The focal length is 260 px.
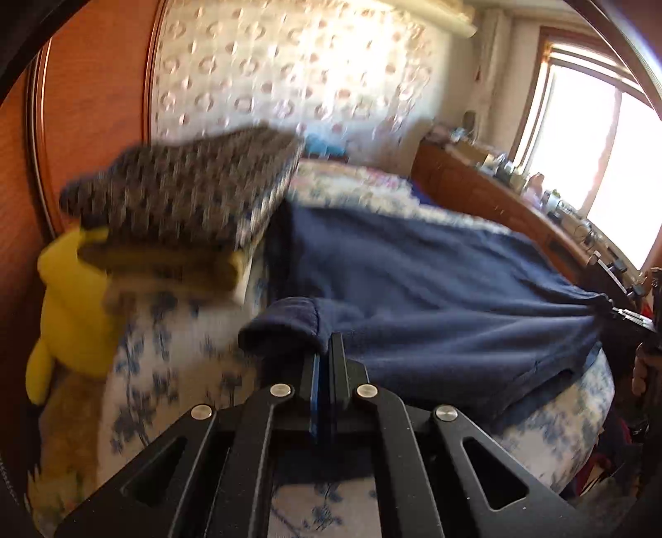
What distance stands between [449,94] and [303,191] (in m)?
2.001

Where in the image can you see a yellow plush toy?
[70, 306]

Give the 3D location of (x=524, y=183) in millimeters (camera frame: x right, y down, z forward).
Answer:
(1440, -693, 1334)

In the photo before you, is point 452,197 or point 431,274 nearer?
point 431,274

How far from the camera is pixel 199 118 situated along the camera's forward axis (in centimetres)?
151.0

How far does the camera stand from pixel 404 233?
315 mm

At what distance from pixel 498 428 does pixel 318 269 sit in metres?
0.221

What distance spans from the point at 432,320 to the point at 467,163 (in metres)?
1.926

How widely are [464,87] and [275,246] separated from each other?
2.691 meters

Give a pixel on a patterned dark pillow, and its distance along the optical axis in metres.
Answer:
(186,198), 0.156 metres

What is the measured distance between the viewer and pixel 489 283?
0.957 ft

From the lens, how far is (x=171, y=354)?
151 mm

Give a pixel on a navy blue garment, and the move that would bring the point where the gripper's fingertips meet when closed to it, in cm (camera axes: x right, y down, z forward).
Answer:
(434,289), offset (11.5, -2.3, 12.0)

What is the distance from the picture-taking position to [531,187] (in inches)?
49.98

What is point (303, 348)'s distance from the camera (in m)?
0.105

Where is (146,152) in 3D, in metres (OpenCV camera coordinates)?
(-0.172, -0.122, 0.180)

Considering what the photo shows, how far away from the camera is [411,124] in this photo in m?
1.906

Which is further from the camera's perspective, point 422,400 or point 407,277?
point 407,277

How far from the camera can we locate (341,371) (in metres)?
0.089

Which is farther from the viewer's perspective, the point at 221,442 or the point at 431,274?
the point at 431,274
